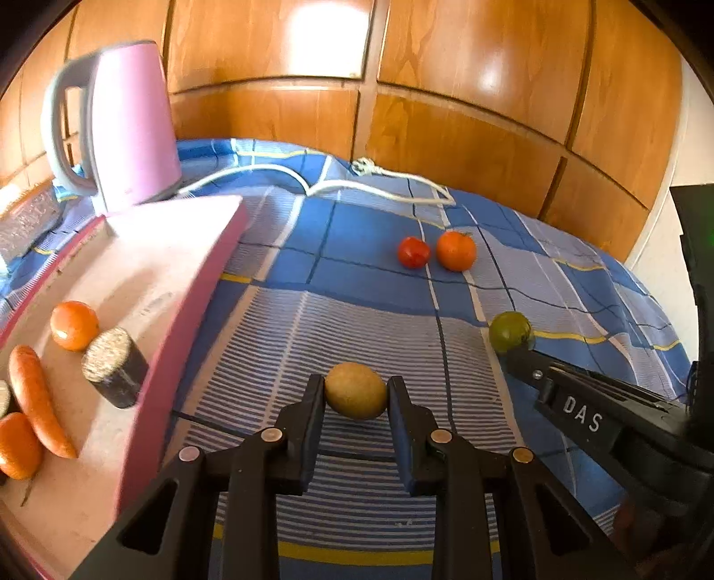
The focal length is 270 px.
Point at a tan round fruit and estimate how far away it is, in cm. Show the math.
Pixel: (355, 391)
Opposite edges: (325, 390), (387, 390)
Size in pixels = 387 - 325 = 62 px
True size: about 2.6 cm
Depth = focal length * true size / size in pixels = 270 * 2.6 / 62 = 11.3 cm
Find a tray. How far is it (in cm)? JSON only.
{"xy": [147, 267], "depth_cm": 17.9}
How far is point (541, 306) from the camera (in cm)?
22.5
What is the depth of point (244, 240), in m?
0.223
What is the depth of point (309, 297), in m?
0.185
